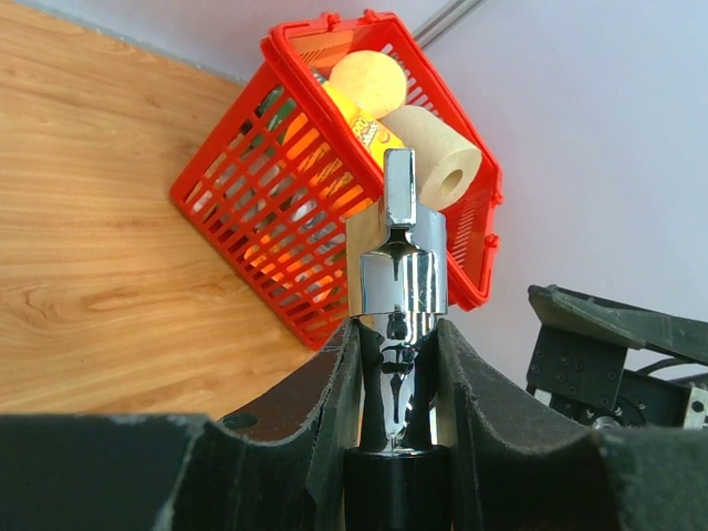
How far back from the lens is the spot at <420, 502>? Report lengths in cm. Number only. 10.4
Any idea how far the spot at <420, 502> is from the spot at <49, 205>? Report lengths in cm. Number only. 45.9
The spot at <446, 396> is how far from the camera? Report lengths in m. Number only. 0.111
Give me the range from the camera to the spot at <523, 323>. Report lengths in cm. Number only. 81.5
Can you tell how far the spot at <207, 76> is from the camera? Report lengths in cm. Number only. 72.8
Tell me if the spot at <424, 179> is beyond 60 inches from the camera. Nope
